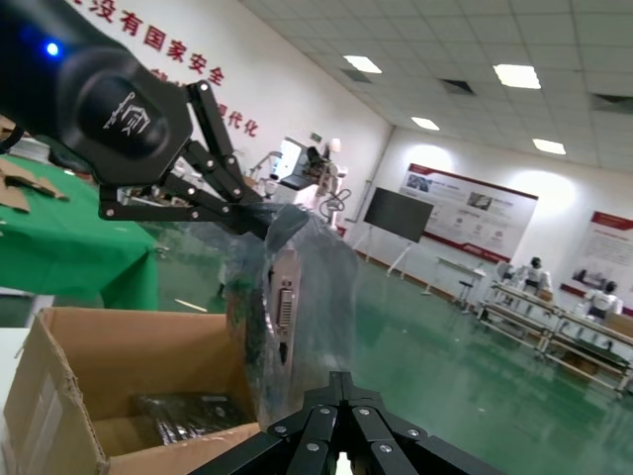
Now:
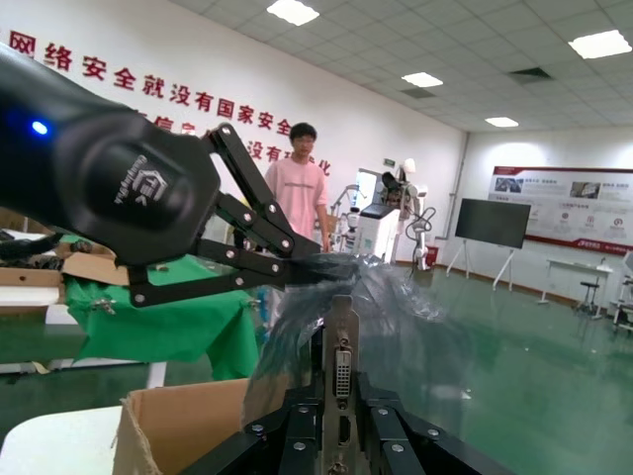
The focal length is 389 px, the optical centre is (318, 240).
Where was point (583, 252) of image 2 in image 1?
[466, 255]
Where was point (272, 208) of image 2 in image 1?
[231, 160]
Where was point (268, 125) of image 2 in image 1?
[200, 69]
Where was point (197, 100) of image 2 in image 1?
[122, 19]
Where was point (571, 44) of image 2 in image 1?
[495, 67]
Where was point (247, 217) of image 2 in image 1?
[210, 163]
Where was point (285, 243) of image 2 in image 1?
[236, 191]
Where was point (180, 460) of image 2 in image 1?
[80, 382]
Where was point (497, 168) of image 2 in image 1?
[412, 165]
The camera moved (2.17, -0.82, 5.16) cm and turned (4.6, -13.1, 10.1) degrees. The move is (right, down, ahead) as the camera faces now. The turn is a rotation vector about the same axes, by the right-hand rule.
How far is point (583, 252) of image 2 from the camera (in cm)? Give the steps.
Same point in image 1: (466, 255)
Lens distortion: small
Without the rotation = (466, 255) rotated by (-4.6, 13.1, -10.1) degrees = (583, 252)
Shift in x = 583 − 583 = 0 px, too small to triangulate
Depth by eye ≈ 607.4 cm
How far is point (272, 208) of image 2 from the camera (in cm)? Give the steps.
Same point in image 1: (231, 160)
Lens distortion: small
Without the rotation = (231, 160) rotated by (-4.6, 13.1, -10.1) degrees = (312, 202)
Shift in x = 312 − 272 = 40 px
Pixels from centre = 312 − 318 = -6 px
Depth = (focal length × move right − pixels from centre × move ahead) ÷ shift = (389 × 2.17 − (-6) × 5.16) ÷ 40 = (844.13 − (-30.96)) ÷ 40 = 875.09 ÷ 40 = 21.9 cm
